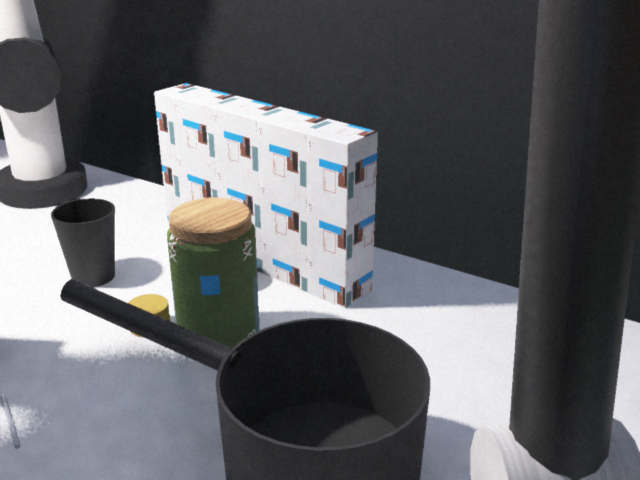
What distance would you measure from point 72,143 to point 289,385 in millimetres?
1123

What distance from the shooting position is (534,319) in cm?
42.4

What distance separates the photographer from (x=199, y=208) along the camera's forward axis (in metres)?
0.765

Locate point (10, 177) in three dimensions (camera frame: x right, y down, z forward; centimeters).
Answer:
(-46.5, -9.4, 113.2)

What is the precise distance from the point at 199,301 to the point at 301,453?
0.263 meters

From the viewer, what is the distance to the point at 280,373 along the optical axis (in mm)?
685

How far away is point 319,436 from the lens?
0.669 meters

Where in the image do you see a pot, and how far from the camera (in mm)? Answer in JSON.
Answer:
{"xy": [300, 393], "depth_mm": 703}

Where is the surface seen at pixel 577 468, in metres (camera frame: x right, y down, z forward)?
(0.150, 0.133, 0.438)

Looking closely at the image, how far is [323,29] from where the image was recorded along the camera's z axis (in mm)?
1177

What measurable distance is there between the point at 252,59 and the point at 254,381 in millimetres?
748

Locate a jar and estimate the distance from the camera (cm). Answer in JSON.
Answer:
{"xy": [214, 269], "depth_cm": 73.4}

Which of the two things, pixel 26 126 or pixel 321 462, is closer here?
pixel 321 462

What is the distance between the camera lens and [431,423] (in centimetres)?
69.1

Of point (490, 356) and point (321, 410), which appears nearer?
point (321, 410)

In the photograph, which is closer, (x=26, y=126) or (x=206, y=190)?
(x=206, y=190)

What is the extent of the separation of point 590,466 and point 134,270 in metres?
0.648

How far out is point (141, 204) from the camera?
1129mm

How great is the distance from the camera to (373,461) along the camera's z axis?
0.539 m
